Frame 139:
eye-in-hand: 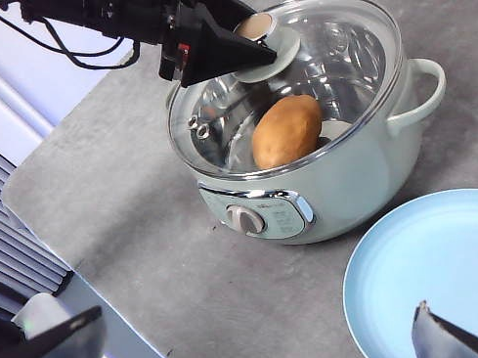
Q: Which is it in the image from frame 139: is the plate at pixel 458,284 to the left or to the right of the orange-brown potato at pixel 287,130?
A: Right
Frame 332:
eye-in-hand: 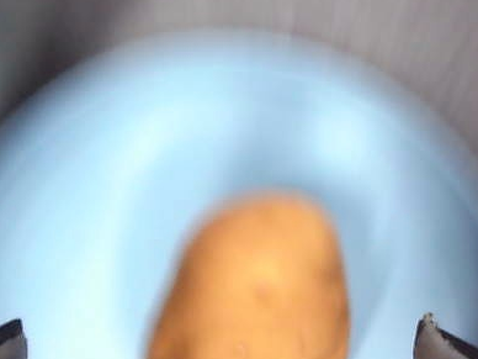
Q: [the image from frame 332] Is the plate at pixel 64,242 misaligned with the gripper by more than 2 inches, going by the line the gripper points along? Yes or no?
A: Yes
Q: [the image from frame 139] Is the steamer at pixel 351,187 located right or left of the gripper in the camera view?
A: Right
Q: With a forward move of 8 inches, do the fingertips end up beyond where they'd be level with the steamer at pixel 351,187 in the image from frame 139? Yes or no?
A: No
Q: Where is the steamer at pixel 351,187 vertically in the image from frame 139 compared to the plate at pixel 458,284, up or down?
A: Up
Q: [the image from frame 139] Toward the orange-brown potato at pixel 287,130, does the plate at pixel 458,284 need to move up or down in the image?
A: Up
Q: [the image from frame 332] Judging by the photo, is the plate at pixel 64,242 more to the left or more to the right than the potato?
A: Left
